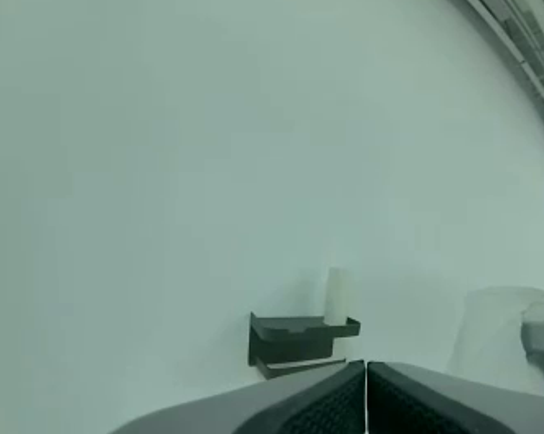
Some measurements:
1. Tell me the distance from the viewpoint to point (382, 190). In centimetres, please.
Depth: 53 cm.
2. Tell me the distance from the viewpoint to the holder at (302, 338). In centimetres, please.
Depth: 34 cm.
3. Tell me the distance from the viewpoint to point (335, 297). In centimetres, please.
Depth: 41 cm.
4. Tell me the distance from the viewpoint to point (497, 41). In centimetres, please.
Depth: 99 cm.
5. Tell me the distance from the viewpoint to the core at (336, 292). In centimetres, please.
Depth: 41 cm.
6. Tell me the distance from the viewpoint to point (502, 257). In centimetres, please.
Depth: 71 cm.
